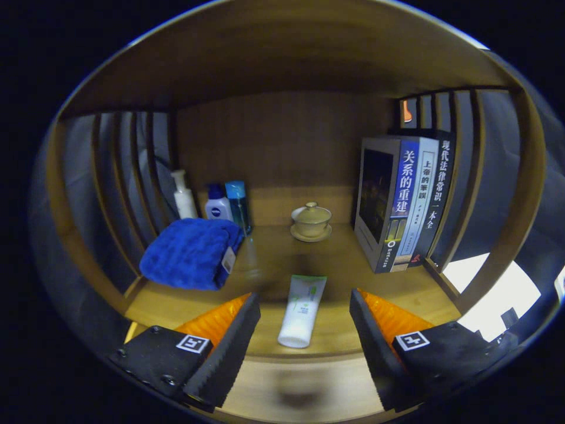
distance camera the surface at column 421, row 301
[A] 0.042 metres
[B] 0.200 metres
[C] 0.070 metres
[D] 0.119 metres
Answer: B
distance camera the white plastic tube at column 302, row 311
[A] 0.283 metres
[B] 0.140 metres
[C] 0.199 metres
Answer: C
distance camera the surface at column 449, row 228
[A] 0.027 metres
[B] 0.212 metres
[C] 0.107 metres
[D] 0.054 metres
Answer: B
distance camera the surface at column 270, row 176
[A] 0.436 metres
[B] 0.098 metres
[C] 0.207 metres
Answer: A
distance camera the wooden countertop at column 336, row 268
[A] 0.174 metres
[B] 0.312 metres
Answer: B
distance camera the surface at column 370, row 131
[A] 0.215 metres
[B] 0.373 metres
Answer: B
